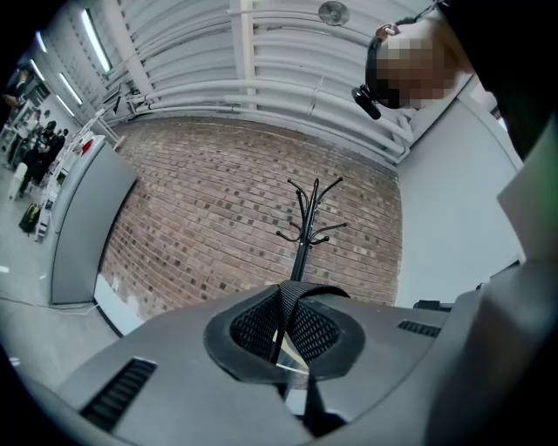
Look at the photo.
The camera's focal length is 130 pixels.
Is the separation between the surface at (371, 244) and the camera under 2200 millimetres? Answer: yes
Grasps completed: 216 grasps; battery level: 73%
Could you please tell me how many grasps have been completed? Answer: 216 grasps.
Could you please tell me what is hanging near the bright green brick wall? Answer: The brick wall is actually brownish-red rather than bright green, and a black stand with empty-looking hooks is in front of it.
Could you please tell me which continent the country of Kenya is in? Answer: Kenya is in Africa.
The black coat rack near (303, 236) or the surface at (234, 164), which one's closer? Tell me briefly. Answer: The black coat rack near (303, 236).
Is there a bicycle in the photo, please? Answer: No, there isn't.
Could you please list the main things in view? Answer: I can see a black coat rack, a brick wall, a white ceiling with pipes, grey partitions, a person wearing a head strap, and dark gripper fingers.
